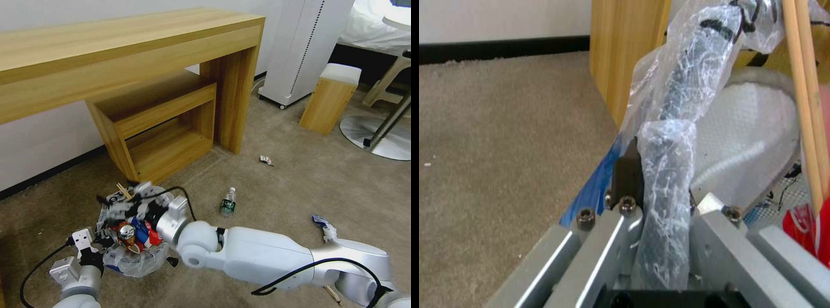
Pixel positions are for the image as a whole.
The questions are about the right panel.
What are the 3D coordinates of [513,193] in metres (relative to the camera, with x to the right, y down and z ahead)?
(-0.254, 0.063, 0.478)

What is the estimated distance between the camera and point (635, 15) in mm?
474

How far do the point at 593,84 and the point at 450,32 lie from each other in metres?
0.477

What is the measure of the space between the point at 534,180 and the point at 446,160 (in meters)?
0.217

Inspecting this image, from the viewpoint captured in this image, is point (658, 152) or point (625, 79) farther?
point (625, 79)

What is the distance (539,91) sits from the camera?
27.57 inches

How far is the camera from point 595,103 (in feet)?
2.340

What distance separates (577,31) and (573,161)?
48.2 cm

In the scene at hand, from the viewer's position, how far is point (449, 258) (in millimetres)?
384

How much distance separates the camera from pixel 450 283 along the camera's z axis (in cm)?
36.2

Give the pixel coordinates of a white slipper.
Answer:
(748, 145)

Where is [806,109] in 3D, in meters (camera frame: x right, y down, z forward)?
(0.114, -0.022, 0.128)

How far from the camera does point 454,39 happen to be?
684 mm

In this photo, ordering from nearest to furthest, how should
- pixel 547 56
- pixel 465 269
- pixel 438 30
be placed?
1. pixel 465 269
2. pixel 438 30
3. pixel 547 56

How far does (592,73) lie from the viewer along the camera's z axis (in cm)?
76.9

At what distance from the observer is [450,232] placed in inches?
16.10

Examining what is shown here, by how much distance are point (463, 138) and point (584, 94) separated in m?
0.366

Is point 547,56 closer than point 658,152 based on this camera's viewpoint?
No
